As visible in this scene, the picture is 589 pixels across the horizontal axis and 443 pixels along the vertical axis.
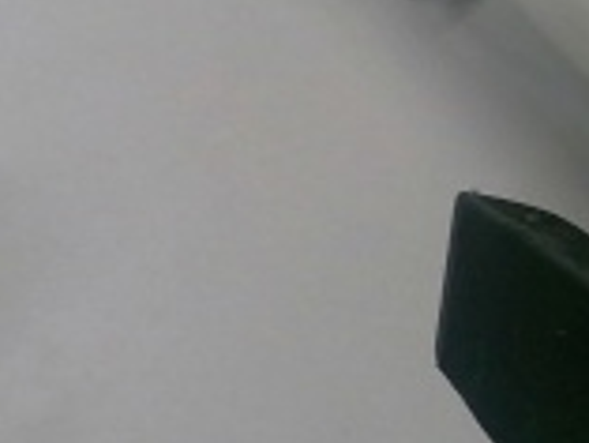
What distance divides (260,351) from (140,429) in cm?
4.8

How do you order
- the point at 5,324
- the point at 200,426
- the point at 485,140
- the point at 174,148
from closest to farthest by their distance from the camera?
1. the point at 5,324
2. the point at 200,426
3. the point at 174,148
4. the point at 485,140

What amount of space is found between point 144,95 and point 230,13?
0.223ft

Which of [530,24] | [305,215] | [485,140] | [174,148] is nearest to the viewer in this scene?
[174,148]

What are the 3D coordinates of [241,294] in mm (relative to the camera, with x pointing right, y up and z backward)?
(-16, -21, -236)

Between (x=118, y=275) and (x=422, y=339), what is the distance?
0.357 feet

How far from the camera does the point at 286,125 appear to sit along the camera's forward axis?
0.956 ft

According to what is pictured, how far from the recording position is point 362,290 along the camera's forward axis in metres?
0.269

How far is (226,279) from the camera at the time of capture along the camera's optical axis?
236 millimetres

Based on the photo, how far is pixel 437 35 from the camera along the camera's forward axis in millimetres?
394

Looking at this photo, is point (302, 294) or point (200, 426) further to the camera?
point (302, 294)

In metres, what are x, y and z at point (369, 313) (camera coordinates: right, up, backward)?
(0.022, -0.029, -0.266)

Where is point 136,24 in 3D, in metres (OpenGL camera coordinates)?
(-0.053, 0.066, -0.271)

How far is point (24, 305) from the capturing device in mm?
190

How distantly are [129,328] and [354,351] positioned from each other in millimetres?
76

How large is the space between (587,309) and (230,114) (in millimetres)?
202

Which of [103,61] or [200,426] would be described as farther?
[103,61]

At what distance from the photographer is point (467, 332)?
109mm

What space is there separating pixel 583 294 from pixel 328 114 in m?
0.229

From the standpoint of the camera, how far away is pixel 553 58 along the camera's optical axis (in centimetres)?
45.4

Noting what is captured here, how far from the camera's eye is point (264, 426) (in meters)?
0.217

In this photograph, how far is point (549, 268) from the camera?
0.091 m

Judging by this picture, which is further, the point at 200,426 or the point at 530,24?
the point at 530,24
